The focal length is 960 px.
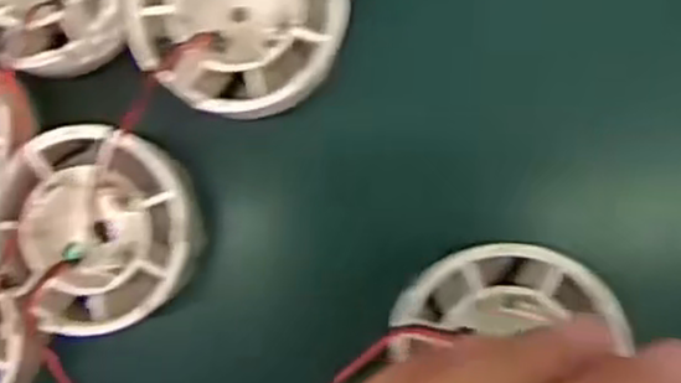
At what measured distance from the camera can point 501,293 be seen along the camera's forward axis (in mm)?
239

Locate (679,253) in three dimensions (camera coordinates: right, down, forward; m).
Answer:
(0.099, 0.019, 0.311)

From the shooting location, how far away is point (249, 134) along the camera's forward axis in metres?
0.312

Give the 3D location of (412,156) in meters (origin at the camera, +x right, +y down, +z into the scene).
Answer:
(0.022, -0.011, 0.326)

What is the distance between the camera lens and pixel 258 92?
23.9cm

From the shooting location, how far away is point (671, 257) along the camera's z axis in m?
0.311

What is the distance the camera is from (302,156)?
31.9cm

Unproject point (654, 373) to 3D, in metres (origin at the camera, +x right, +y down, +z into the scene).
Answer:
(0.053, 0.032, 0.176)

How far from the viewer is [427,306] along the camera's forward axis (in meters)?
0.238

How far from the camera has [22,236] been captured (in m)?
0.237

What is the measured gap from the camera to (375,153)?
1.069ft

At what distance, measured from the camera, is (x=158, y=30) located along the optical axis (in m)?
0.241
